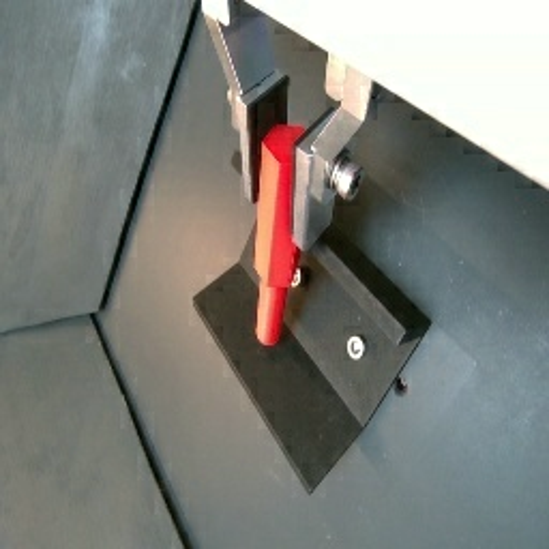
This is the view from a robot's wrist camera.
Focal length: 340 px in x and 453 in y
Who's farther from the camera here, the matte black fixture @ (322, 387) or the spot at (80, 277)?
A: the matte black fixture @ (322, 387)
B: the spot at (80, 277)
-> B
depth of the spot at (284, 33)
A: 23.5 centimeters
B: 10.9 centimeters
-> A
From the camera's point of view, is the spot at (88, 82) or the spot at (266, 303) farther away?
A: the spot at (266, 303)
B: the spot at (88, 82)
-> B
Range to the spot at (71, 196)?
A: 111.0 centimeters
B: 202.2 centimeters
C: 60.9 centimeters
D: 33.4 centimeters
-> D
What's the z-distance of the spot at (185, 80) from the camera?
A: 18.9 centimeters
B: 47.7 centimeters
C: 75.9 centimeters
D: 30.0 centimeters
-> D
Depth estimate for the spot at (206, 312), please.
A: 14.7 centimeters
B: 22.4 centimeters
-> B
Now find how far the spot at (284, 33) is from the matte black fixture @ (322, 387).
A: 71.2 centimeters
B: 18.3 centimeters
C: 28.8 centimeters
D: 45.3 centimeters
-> B
